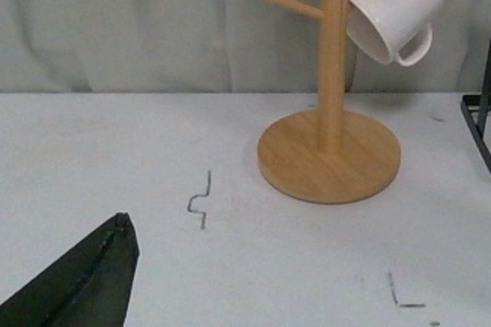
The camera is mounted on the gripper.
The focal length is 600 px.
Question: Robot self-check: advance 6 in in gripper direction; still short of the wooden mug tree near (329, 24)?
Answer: Yes

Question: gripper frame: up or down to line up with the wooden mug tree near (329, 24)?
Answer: Down

